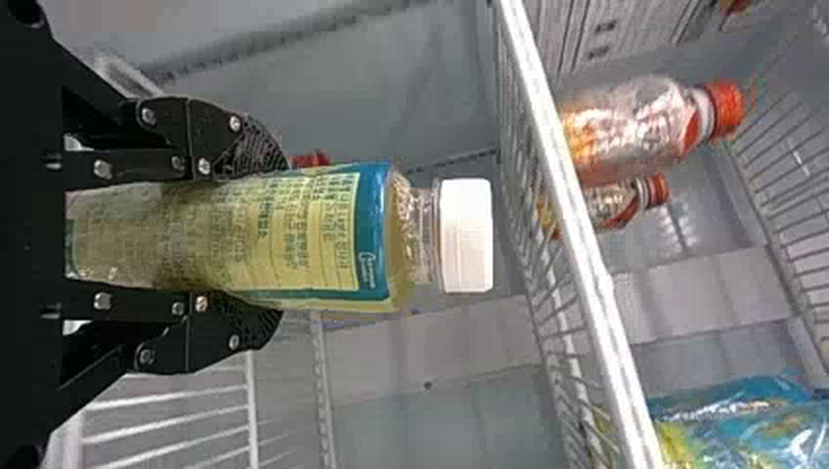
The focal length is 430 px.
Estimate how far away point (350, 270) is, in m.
0.139
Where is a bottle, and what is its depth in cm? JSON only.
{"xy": [321, 239], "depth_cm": 13.8}
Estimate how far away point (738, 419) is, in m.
0.233
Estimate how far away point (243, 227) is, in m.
0.142
